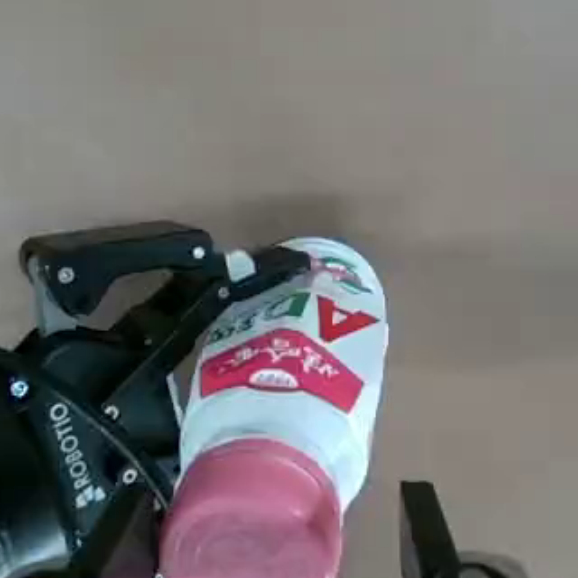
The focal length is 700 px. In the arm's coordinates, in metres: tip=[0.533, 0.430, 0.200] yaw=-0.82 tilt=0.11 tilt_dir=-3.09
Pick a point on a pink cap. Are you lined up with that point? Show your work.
Pink cap: pixel (250, 535)
Where the gripper would land: (282, 506)
Offset right in the picture ≈ -0.006 m
Offset up in the picture ≈ -0.002 m
Picture right, in the arm's axes = (cos(yaw), sin(yaw)) = (cos(-0.82), sin(-0.82)) = (0.682, -0.731)
Picture up, in the arm's axes = (-sin(yaw), cos(yaw)) = (0.731, 0.682)
Move = offset right × picture right + offset up × picture up = -0.006 × (0.682, -0.731) + (-0.002) × (0.731, 0.682) = (-0.006, 0.003) m
Goal = tip + move = (0.533, 0.430) + (-0.006, 0.003) = (0.527, 0.433) m
Length of the move = √((-0.006)² + 0.003²) = 0.007 m
Lined up (within 0.02 m)? 0.007 < 0.02, so yes
